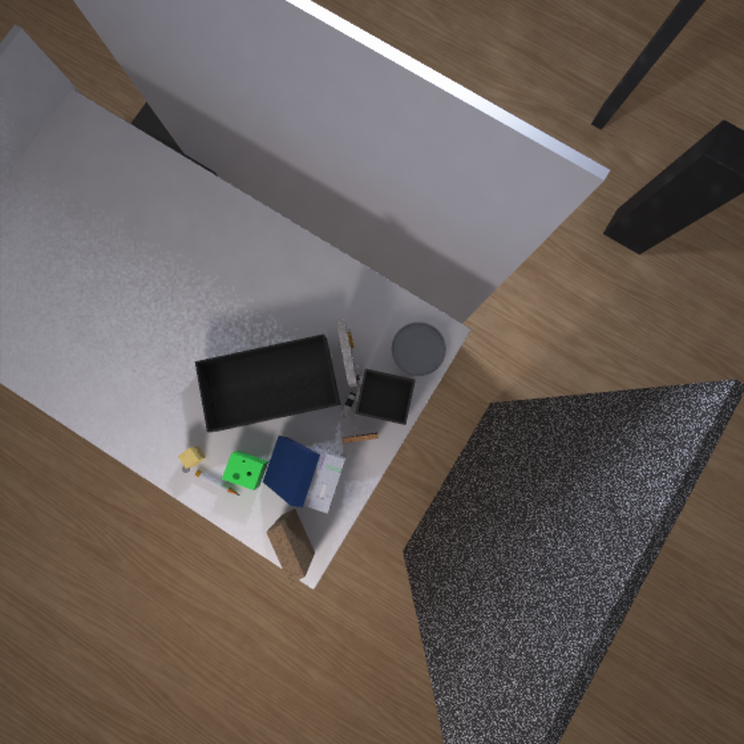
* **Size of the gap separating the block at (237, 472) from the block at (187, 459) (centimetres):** 7.2 centimetres
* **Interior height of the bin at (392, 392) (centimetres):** 8.6 centimetres
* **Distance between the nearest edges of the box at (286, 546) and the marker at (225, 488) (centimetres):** 11.6 centimetres
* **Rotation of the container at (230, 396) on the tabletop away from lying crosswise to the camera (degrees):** 12 degrees
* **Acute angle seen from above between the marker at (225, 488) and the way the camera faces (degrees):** 62 degrees
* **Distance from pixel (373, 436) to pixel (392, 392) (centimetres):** 13.4 centimetres
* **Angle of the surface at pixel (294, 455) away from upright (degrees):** 39 degrees
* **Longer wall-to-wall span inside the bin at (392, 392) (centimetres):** 11.2 centimetres
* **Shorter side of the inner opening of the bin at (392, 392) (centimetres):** 10.0 centimetres
